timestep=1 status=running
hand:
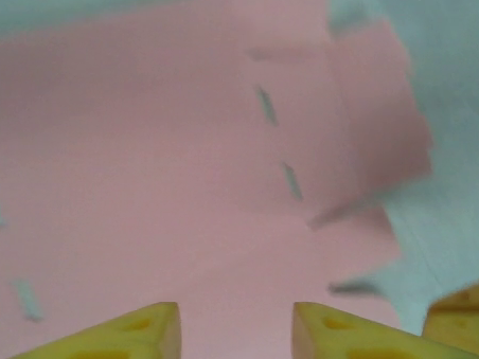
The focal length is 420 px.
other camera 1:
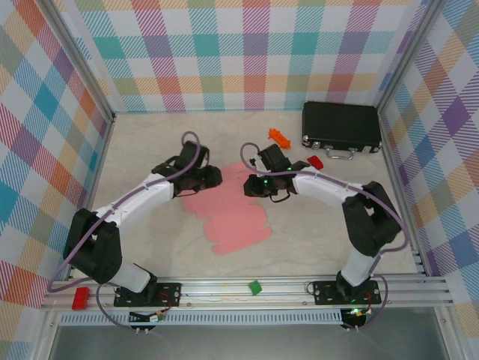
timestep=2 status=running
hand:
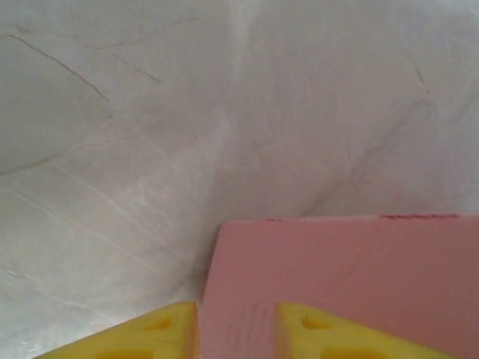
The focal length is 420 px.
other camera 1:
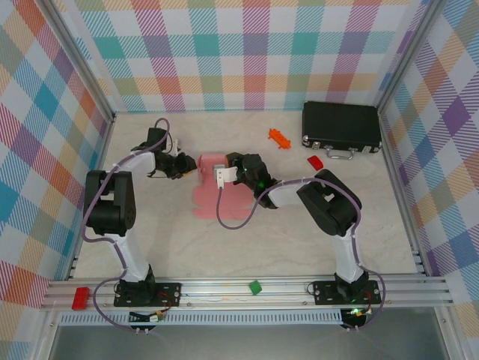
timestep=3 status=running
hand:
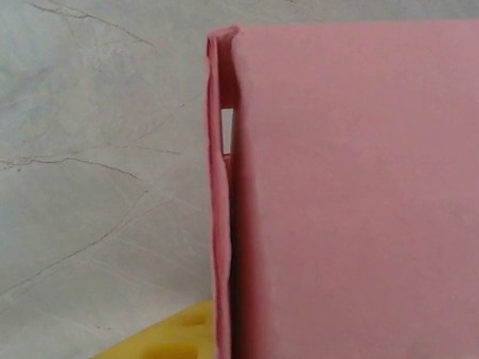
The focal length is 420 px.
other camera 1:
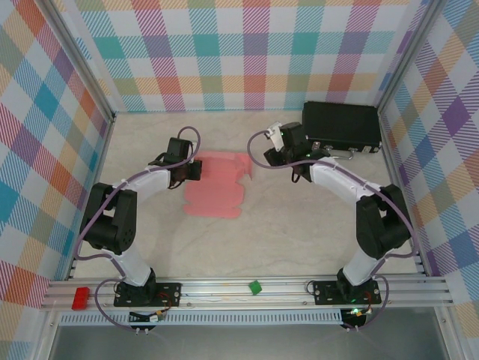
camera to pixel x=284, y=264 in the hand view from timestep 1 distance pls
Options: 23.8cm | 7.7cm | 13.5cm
23.8cm

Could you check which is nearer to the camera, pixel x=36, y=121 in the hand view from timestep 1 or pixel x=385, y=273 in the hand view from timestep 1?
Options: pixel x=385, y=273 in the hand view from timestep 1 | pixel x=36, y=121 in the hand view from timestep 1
pixel x=36, y=121 in the hand view from timestep 1

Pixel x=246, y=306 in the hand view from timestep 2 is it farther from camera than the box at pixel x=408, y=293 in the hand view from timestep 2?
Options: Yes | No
Yes

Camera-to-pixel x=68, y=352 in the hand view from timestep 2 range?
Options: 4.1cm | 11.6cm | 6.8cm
6.8cm

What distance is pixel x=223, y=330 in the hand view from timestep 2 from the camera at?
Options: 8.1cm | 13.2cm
13.2cm

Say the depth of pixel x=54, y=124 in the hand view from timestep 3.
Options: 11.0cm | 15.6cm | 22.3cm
15.6cm

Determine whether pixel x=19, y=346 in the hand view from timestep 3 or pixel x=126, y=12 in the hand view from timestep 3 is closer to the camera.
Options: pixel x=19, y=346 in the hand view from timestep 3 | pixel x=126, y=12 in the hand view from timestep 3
pixel x=19, y=346 in the hand view from timestep 3

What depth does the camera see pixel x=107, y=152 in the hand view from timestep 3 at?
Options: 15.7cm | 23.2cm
15.7cm

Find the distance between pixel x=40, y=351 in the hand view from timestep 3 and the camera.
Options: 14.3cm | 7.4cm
14.3cm

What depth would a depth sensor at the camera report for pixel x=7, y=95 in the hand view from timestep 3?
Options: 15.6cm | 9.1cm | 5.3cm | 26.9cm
15.6cm

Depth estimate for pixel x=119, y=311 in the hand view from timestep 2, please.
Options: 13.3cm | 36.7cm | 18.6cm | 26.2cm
13.3cm

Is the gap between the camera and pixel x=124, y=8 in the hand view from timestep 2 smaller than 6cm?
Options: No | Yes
No

